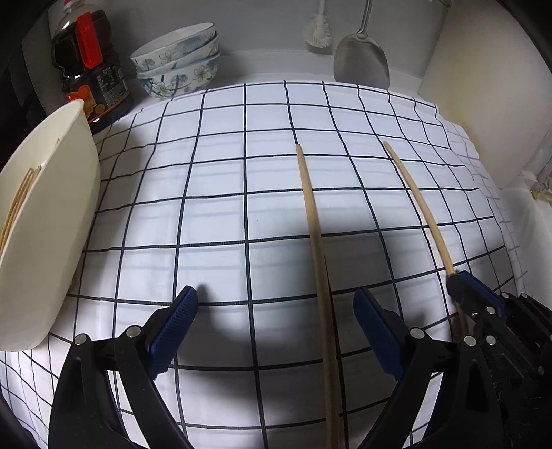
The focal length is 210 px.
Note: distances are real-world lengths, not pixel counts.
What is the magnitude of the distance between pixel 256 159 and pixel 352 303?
13.4cm

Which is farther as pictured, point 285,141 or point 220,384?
point 285,141

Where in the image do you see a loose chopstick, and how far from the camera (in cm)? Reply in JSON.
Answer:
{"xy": [312, 221], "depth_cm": 14.3}

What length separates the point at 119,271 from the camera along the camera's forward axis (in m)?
0.120

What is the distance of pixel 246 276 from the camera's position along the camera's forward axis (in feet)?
0.412

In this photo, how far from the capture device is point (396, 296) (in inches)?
4.76

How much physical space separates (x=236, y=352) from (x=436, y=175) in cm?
24.8

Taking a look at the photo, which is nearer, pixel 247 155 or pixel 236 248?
pixel 236 248

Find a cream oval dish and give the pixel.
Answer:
[51,241]

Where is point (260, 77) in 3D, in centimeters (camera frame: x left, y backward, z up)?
(2.4, -27.5, 24.5)

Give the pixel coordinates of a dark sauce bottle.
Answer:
(91, 69)

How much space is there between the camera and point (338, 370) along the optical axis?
99 millimetres

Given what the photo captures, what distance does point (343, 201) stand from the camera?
15.5cm

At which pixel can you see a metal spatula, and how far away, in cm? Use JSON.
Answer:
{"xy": [362, 62], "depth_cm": 20.4}

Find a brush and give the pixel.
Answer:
[317,33]

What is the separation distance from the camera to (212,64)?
0.198 metres

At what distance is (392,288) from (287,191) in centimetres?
10.3

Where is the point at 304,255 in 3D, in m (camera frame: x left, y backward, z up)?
(-0.018, -0.133, -0.015)

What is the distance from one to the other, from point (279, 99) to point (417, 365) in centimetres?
25.1

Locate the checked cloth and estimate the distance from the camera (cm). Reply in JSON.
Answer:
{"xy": [220, 193], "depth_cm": 15.5}

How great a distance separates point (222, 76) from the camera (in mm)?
276

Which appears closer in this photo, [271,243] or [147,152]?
[271,243]

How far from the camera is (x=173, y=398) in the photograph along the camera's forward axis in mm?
85
